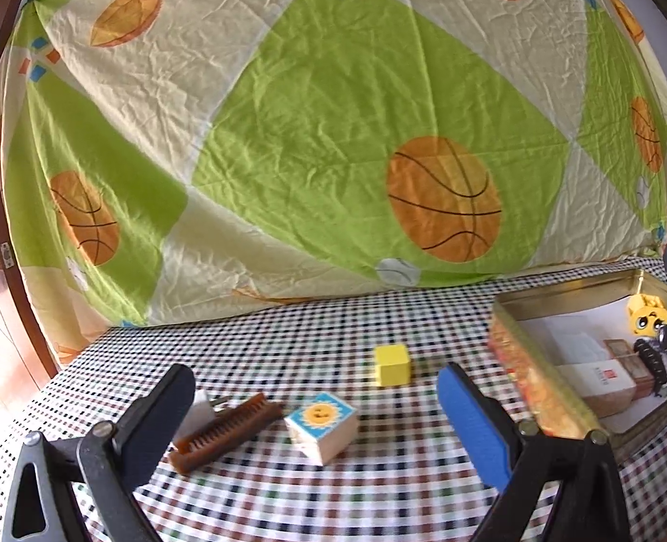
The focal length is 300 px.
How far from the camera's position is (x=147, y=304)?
361mm

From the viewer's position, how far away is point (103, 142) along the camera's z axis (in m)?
0.299

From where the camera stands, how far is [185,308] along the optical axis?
378 mm

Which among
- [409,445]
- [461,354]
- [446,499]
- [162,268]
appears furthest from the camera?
[162,268]

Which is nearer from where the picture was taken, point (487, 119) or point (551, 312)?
point (551, 312)

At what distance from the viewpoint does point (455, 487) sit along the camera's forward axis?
13.4cm

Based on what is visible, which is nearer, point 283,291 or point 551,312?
point 551,312

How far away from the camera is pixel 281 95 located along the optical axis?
28.5 centimetres

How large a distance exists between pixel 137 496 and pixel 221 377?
0.519 feet

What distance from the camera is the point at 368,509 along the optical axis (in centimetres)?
13.0

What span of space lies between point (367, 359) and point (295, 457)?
0.129 m

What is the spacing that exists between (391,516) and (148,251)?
41.3 centimetres

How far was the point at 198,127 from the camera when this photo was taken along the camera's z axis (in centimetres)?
29.2

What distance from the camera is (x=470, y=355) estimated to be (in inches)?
10.18

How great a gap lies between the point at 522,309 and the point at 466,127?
220 millimetres

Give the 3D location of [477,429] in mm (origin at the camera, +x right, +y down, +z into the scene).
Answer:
(46, 49, 75)

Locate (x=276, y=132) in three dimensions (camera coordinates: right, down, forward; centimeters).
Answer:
(-6.2, -15.7, 30.1)

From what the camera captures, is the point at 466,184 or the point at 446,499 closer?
the point at 446,499

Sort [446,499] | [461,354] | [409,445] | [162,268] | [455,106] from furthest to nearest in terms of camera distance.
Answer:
[162,268] > [455,106] > [461,354] > [409,445] > [446,499]

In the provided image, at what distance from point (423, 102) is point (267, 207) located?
0.226 metres

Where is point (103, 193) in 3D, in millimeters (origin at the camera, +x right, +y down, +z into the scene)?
(-326, -116, 313)

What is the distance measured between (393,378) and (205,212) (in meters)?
0.301

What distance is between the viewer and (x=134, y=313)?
36.7 cm
